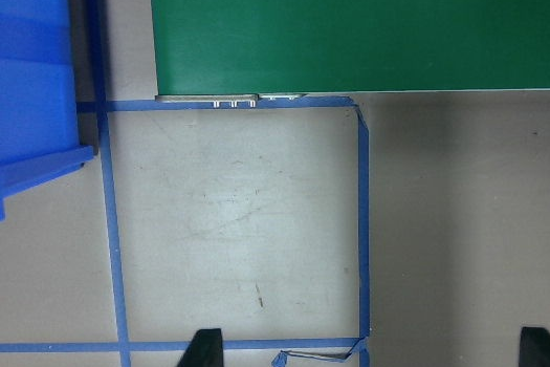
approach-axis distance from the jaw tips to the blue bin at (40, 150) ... 9.1 inches
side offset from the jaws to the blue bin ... left: 9.9 inches
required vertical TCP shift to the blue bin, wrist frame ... up: 1.6 inches
